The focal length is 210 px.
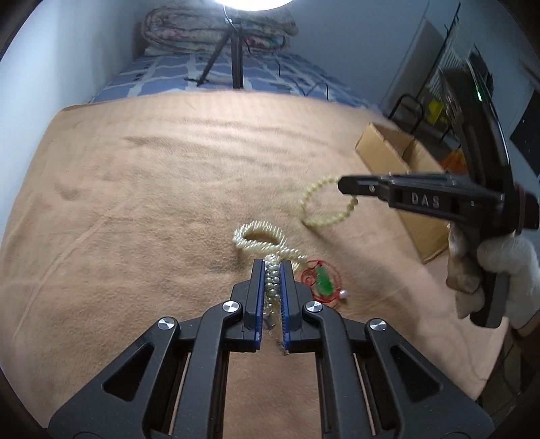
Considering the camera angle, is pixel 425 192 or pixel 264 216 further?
pixel 264 216

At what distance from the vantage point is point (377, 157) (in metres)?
0.310

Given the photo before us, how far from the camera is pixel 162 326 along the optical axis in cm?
6.1

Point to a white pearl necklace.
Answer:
(259, 235)

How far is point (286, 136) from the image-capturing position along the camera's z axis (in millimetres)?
329

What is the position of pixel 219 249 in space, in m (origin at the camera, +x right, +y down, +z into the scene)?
(-0.047, 0.033, 0.184)

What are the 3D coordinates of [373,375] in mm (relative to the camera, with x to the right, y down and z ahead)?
(33, 52, 45)

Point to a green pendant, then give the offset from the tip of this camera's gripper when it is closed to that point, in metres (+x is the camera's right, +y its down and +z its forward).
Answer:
(322,281), offset (0.050, 0.029, 0.056)

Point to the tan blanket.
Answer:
(151, 189)

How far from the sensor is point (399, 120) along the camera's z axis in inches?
72.72

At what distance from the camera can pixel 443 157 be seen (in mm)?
1702

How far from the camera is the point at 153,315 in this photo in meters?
0.132

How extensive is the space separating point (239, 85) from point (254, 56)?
0.621 m

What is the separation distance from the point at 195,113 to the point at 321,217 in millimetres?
270

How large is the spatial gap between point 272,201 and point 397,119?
7.757 feet

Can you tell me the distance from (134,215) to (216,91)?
33.8cm

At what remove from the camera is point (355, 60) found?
1.369 m

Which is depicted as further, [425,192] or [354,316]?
[354,316]

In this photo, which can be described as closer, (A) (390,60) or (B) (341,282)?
(B) (341,282)

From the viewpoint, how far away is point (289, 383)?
0.409 ft
